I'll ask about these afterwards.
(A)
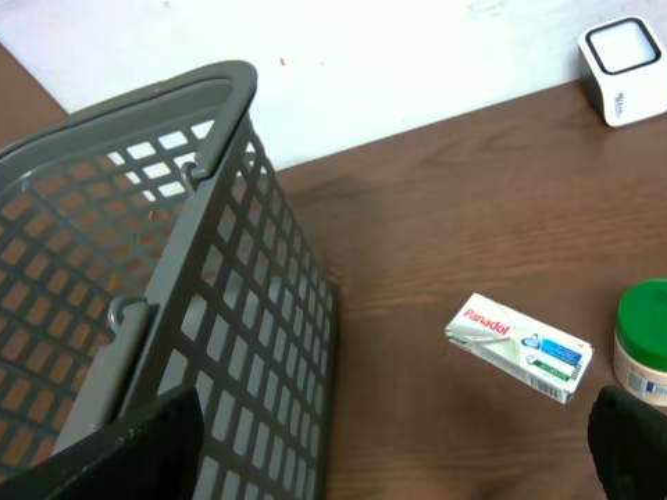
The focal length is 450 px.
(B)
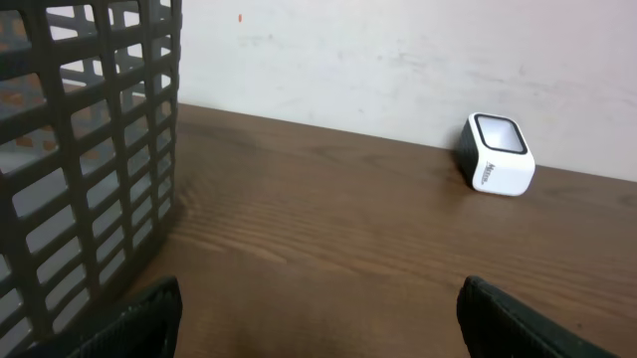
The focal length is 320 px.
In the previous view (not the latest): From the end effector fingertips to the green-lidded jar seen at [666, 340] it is 27.7 cm.
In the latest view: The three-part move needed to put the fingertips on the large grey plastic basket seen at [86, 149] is 12.0 cm left, 1.3 cm up and 8.3 cm forward.
